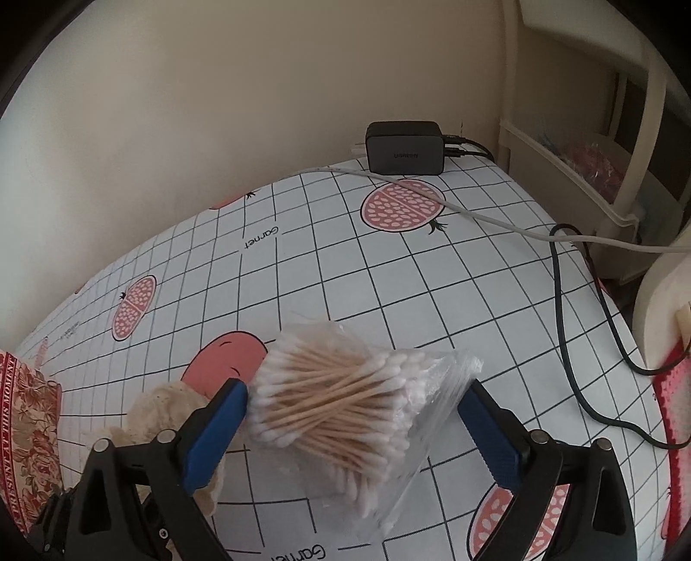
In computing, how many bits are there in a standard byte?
Eight bits
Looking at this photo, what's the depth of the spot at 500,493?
84 mm
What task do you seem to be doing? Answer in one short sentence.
I seem to be gripping a bag of cotton swabs to pick it up or put it down.
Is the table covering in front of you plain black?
No, it isn't.
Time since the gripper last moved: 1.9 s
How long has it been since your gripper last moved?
1.9 s
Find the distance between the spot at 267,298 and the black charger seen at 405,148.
164 mm
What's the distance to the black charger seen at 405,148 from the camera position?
192 mm
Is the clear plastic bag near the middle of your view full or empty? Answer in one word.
Full
